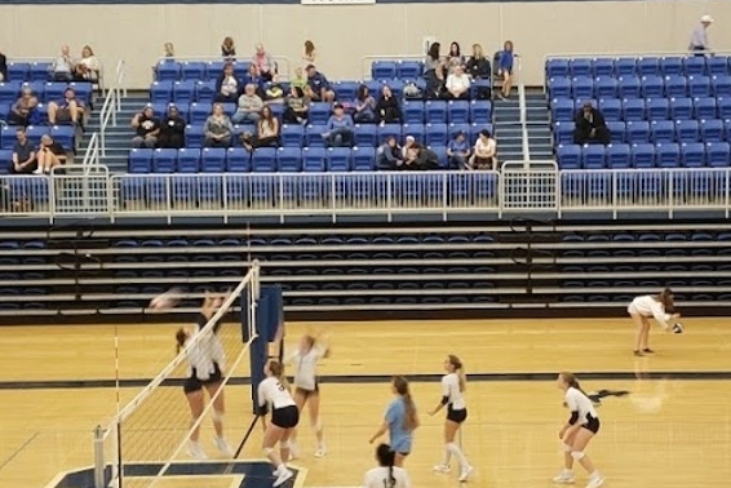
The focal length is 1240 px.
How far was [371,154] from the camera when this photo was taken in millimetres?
24499

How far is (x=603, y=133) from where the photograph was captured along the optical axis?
2504 cm

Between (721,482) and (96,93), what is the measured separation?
1955 centimetres

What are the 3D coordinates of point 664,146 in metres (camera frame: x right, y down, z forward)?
(5.90, -1.92, 24.16)

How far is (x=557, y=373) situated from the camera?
18352mm

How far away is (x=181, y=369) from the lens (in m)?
19.0

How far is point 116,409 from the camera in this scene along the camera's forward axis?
16441 mm

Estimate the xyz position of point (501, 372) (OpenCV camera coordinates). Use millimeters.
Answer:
(2042, 1920, 18548)

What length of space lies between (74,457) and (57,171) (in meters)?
10.8

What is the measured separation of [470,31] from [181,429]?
662 inches

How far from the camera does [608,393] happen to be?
17.2m

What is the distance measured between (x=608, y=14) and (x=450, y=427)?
18.4 metres

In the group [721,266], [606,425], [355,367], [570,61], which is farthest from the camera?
[570,61]

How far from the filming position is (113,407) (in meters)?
17.0

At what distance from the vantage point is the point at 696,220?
2254cm

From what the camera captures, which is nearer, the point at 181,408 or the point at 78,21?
the point at 181,408

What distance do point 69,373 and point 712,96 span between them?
1487 centimetres

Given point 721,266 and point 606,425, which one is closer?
point 606,425

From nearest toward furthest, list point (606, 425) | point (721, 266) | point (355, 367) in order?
point (606, 425)
point (355, 367)
point (721, 266)

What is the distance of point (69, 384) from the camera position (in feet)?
60.7

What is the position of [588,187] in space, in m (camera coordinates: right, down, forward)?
(4.21, -1.06, 23.23)

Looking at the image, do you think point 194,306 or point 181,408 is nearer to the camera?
point 181,408

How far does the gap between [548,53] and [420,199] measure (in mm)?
8369
